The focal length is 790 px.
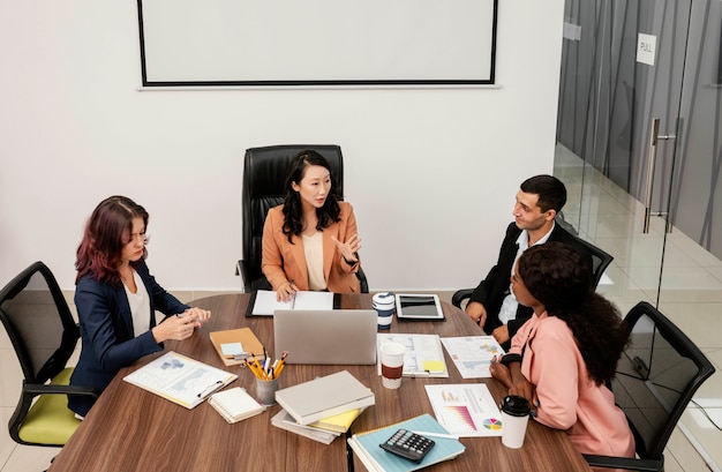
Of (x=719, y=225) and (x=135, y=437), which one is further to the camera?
(x=719, y=225)

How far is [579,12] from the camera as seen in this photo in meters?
4.55

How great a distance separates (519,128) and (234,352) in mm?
2626

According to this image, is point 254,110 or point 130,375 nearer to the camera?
point 130,375

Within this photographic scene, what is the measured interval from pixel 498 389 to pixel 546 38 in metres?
2.67

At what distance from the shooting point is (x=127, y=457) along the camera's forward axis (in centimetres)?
219

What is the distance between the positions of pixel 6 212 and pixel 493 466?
12.2 feet

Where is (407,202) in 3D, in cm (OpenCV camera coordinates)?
(29, -21, 484)

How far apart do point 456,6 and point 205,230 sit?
200 cm

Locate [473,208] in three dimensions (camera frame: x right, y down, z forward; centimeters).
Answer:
(69, -17, 486)

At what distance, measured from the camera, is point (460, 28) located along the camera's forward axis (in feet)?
15.0

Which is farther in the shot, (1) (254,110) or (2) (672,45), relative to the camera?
(1) (254,110)

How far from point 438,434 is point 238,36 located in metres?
2.98

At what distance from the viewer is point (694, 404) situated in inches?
138

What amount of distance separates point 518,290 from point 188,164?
8.94ft

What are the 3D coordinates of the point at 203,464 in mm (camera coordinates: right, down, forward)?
(-431, 626, 2158)

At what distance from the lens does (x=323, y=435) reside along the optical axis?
88.8 inches

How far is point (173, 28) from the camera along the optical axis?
450 cm

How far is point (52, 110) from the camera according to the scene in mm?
4613

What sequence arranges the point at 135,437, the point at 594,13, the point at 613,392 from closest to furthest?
1. the point at 135,437
2. the point at 613,392
3. the point at 594,13

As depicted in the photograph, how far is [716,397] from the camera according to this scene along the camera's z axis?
3.36m

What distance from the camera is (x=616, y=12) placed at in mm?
4188

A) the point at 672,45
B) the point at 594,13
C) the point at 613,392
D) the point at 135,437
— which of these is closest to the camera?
the point at 135,437
